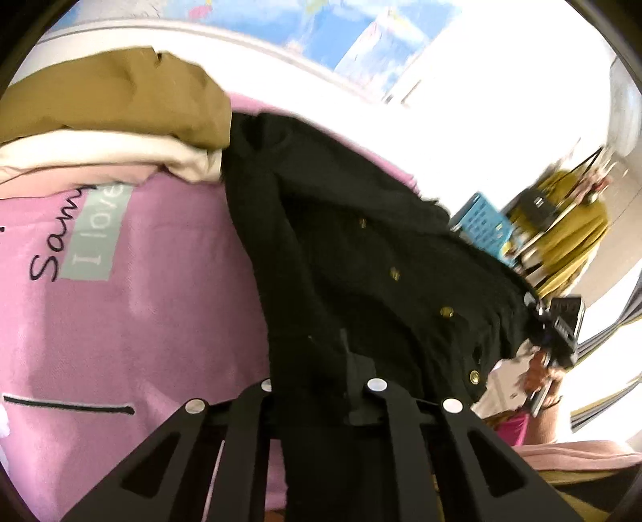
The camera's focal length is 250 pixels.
- Estimate how far from the lens pixel (263,319) is. In centimetres, please. Answer in JSON.
- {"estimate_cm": 19}
- Where along the depth axis is pixel (445,117), counting from the camera? In centimetres, please. Answer in JSON.
- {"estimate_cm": 48}
- What is the distance between the camera and pixel (153,264)? In centimetres, please. Answer in JSON.
- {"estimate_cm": 17}
